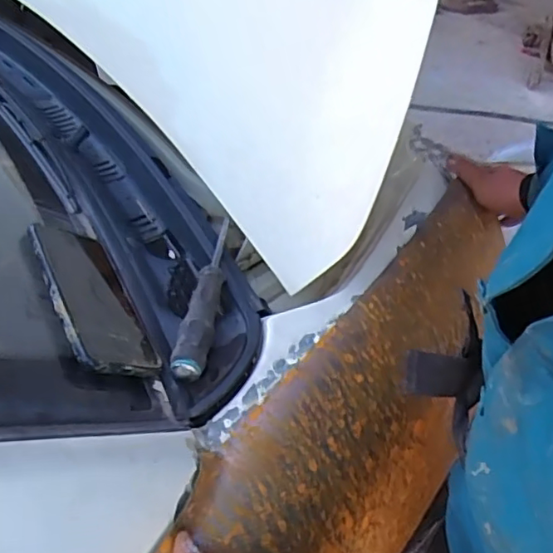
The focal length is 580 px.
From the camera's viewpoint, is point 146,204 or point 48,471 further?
point 146,204

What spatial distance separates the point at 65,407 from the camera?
1.270 ft

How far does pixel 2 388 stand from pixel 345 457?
283 mm

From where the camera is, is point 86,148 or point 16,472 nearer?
point 16,472

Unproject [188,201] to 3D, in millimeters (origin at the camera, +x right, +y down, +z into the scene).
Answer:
(-99, -84, 650)

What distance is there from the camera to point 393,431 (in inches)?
22.01

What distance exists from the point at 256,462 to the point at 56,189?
349 millimetres

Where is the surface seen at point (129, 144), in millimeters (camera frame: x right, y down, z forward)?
(-172, -154, 679)

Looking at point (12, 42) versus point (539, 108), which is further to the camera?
point (539, 108)

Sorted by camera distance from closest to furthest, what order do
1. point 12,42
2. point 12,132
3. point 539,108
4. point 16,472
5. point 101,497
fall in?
point 16,472
point 101,497
point 12,132
point 12,42
point 539,108

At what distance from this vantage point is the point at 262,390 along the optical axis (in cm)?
48.4

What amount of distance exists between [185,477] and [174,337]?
0.132m

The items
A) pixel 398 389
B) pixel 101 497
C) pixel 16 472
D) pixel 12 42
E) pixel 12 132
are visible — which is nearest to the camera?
pixel 16 472

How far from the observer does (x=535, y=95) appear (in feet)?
7.251

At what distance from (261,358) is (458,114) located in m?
1.941

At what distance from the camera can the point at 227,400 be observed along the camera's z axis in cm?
47.8

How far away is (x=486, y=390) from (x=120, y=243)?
0.376 m

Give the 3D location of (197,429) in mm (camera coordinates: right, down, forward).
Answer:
(-62, 119, 453)

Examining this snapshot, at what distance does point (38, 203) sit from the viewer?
569 millimetres

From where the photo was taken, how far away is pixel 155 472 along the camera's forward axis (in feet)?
1.303

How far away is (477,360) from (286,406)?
0.507ft

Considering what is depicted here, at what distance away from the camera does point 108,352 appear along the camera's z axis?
0.438 metres

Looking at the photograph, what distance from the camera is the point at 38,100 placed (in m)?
0.786
